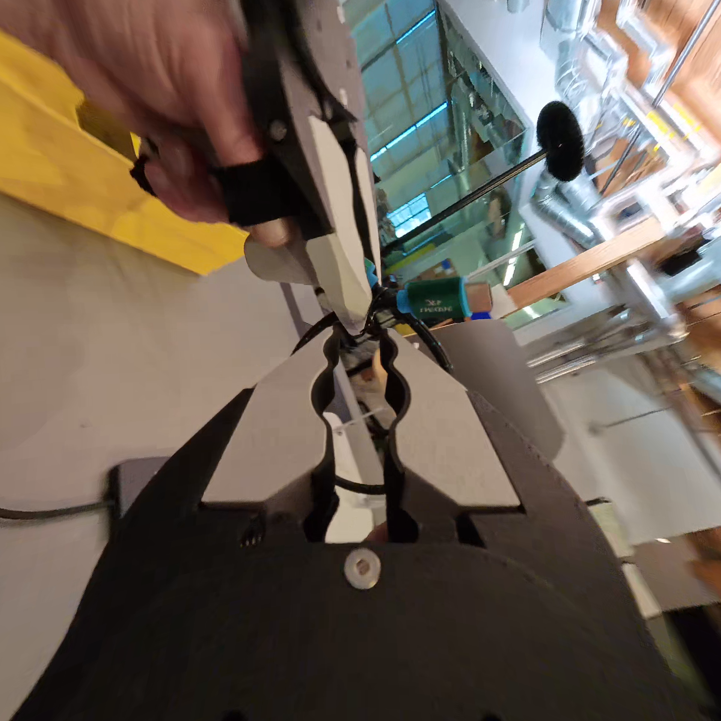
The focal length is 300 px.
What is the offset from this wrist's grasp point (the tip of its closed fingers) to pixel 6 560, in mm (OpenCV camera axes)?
(-205, 130, 22)

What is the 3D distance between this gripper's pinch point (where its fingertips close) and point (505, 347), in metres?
0.570

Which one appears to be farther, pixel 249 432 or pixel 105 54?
pixel 105 54

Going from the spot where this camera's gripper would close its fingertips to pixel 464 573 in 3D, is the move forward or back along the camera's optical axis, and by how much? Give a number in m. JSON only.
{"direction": "back", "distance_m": 0.104}

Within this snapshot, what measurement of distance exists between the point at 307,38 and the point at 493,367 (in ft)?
1.824

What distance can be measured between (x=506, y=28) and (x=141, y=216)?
4337mm

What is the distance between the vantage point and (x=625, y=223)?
2776mm

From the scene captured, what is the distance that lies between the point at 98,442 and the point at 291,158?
26.4 centimetres

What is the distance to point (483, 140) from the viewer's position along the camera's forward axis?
15.027ft

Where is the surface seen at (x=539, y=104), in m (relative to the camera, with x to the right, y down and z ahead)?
(1.626, -2.329, 2.748)

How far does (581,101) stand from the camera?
95.35 inches

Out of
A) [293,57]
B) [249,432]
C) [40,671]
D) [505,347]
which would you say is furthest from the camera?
[505,347]

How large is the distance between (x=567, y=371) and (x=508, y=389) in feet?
13.506

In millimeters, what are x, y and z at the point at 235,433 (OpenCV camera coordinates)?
(-33, 19, 79)

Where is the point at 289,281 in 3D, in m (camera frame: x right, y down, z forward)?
(-0.036, -0.039, 0.151)

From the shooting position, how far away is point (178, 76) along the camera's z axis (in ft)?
0.358

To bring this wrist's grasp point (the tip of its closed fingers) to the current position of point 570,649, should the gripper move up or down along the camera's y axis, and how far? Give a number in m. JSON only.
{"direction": "down", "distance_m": 0.054}

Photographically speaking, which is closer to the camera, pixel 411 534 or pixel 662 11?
pixel 411 534

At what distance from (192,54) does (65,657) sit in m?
0.160

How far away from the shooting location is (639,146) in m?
2.783

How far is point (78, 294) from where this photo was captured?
27.6 centimetres

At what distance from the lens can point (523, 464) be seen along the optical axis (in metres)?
0.072

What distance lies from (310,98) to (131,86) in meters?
0.075

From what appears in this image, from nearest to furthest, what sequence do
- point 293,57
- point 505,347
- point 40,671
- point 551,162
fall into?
1. point 293,57
2. point 40,671
3. point 505,347
4. point 551,162

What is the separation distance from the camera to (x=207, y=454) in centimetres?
7.3

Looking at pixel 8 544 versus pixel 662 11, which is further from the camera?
pixel 662 11

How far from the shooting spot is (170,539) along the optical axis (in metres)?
0.057
